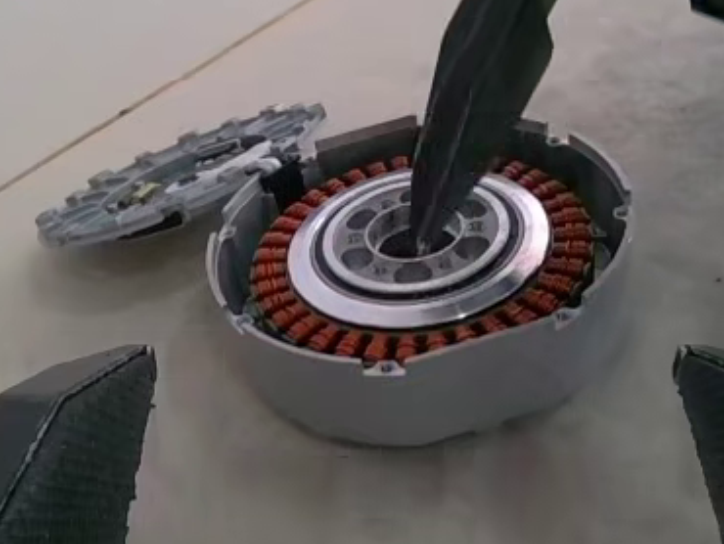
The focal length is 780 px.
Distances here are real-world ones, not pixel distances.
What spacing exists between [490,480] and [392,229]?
0.200 feet

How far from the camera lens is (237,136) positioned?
0.241m

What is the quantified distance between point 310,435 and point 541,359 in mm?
50

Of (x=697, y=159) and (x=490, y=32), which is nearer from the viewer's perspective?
(x=490, y=32)

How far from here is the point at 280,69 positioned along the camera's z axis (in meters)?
0.309

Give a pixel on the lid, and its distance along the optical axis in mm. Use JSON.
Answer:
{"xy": [165, 179], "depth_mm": 232}

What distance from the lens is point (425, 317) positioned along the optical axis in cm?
15.0

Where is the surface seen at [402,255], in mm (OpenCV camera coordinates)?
(9, -4, 174)

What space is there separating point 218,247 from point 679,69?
0.163m

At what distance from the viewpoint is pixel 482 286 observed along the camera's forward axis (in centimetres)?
15.3

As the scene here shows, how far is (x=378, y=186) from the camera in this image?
18.8cm

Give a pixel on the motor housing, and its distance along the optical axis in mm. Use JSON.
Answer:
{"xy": [421, 296], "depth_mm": 157}

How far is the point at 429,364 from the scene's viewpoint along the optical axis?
0.139m

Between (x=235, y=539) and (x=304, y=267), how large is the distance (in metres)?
0.059

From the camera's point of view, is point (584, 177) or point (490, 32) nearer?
point (490, 32)

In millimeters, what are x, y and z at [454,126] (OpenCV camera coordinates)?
(18, -27, 147)

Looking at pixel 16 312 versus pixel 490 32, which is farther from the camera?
pixel 16 312

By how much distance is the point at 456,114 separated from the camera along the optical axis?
0.147 meters

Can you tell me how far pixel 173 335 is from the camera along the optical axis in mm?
193
